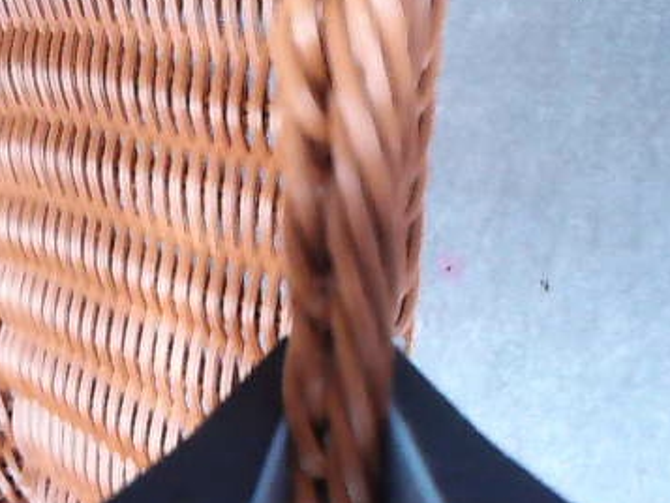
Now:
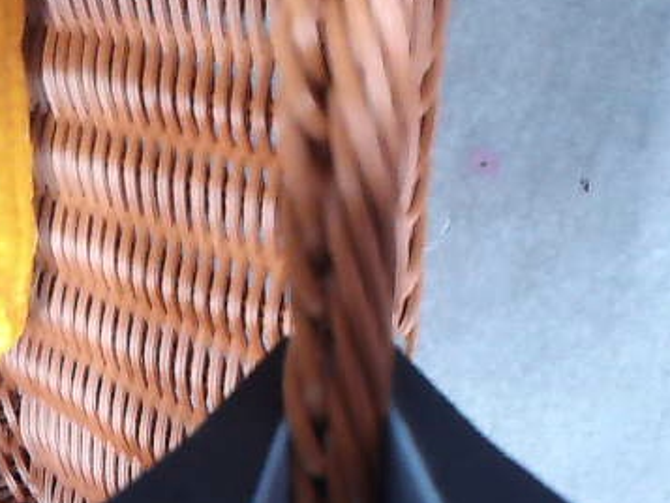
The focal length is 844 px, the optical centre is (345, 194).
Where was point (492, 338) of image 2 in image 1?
hidden
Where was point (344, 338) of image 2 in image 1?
moved
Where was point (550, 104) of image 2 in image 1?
[506, 210]
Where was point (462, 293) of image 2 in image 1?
hidden
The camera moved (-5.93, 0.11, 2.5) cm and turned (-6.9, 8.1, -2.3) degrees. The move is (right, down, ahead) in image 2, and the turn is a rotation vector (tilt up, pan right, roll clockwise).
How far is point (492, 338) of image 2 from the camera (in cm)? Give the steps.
In image 1: hidden, so can't triangulate
Depth by eye: about 32.7 cm
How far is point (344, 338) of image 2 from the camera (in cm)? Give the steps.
In image 1: it moved, so can't triangulate
Depth by eye: about 10.2 cm
